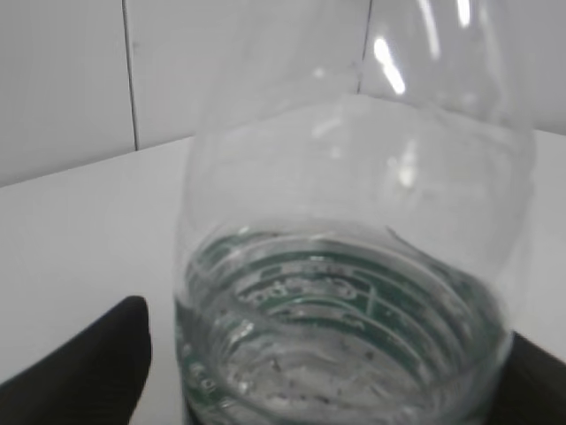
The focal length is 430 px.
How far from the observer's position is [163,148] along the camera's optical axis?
1.328ft

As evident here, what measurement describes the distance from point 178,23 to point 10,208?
0.701 ft

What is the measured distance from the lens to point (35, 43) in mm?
310

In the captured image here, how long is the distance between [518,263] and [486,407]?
20.8 centimetres

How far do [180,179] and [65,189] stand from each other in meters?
0.083

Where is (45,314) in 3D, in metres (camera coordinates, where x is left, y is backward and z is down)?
(0.111, -0.206, 0.055)

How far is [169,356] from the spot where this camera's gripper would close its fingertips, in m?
0.092

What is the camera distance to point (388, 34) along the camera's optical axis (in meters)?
0.570

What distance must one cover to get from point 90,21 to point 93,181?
0.399 feet

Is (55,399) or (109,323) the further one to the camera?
(109,323)

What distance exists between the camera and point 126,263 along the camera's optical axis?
9.64 inches

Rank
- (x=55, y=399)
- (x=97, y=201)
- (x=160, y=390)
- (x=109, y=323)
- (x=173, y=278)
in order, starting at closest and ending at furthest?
(x=55, y=399) → (x=109, y=323) → (x=160, y=390) → (x=173, y=278) → (x=97, y=201)

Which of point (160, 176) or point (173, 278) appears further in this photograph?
point (160, 176)

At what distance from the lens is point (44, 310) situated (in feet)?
0.684

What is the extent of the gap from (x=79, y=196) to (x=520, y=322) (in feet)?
0.941

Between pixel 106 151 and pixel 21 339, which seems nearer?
pixel 21 339

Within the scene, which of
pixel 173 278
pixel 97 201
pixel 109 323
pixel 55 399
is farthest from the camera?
pixel 97 201

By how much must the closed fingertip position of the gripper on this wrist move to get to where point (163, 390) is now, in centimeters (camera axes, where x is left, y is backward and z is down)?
(5.0, -5.3, 4.0)

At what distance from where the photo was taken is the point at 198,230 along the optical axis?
289 mm

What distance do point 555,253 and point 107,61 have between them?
356mm

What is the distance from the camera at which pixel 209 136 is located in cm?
42.3

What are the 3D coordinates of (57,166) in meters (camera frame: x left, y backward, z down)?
(0.181, -0.351, -0.025)

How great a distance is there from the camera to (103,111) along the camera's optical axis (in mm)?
366

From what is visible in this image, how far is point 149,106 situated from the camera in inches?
15.74

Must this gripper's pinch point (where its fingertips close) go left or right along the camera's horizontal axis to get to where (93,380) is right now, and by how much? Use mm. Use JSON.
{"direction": "left", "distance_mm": 41}

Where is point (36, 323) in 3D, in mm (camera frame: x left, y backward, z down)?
(112, -201, 57)

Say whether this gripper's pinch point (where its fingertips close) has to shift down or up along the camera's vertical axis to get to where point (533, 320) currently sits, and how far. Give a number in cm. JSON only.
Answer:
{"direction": "down", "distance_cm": 2.7}
